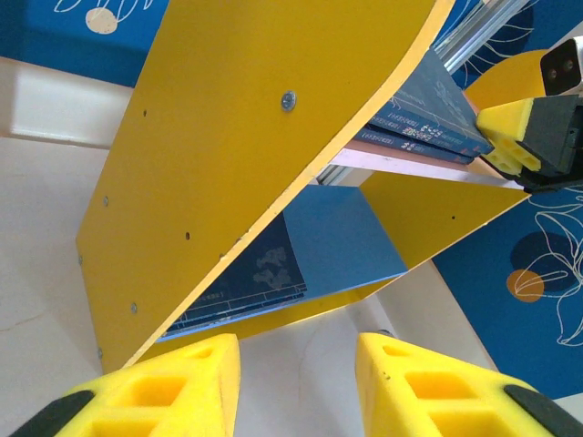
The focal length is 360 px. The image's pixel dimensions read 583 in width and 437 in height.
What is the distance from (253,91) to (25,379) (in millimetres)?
392

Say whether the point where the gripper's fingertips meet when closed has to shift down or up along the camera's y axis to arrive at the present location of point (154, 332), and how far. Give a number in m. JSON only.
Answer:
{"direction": "down", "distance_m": 0.066}

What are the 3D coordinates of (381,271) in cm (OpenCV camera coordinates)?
(15.3, 9.2, 61.3)

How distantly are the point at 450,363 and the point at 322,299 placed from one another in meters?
0.633

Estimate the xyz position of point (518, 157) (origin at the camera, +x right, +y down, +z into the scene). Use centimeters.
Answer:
(18.5, -4.9, 29.0)

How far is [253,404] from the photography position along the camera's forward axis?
502 mm

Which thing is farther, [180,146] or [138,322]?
[138,322]

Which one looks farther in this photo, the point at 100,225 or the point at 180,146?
the point at 100,225

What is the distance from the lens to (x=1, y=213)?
0.452m

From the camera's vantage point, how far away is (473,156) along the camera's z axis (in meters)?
0.293

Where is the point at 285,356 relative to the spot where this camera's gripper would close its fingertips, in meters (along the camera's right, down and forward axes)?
(-0.012, 0.190, 0.486)

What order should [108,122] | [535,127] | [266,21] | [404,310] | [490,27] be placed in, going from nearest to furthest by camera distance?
[266,21] < [535,127] < [108,122] < [490,27] < [404,310]

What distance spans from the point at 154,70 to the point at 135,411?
0.300m

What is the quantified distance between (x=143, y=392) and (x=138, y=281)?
28.9cm

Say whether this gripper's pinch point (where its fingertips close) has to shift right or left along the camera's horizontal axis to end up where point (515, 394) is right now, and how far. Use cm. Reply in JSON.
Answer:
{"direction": "right", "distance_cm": 3.6}

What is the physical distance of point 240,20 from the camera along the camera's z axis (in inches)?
8.41

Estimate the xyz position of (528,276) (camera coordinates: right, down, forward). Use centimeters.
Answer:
(44.2, 10.9, 66.2)

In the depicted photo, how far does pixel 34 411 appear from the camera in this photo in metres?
0.363

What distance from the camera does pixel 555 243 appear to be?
2.081 ft

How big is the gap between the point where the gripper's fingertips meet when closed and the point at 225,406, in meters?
0.023

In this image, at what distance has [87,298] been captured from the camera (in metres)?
0.451

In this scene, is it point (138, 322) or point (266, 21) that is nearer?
point (266, 21)

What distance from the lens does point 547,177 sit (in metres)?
0.297

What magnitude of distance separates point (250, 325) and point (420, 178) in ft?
1.302

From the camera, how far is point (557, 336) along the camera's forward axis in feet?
2.069

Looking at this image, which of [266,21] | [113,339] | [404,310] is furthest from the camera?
[404,310]

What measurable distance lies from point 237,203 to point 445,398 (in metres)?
0.170
